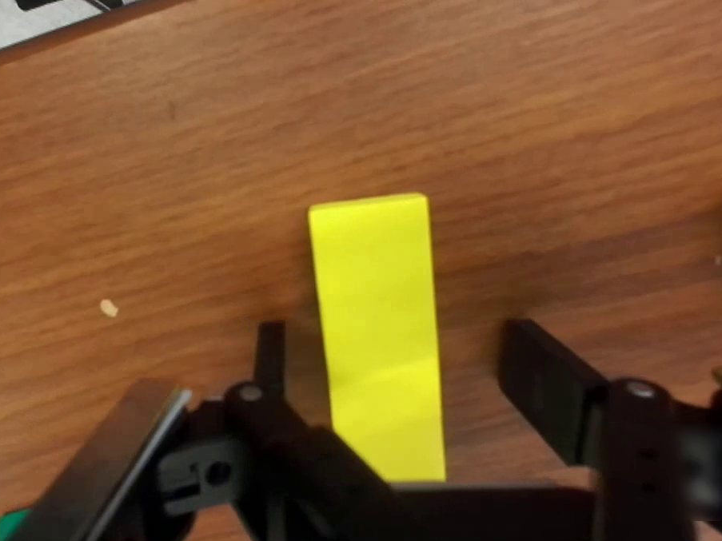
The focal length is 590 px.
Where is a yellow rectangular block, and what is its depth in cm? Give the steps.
Pixel: (370, 232)
Endpoints: (324, 347), (436, 335)
Apparent span = sqrt((436 - 324)^2 + (347 - 335)^2) = 113 px
Real span: about 3.1 cm
Depth = focal length * real span / apparent span = 590 * 3.1 / 113 = 16.2 cm
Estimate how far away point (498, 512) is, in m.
0.090
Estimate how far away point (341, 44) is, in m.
0.155
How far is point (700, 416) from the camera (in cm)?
12.0
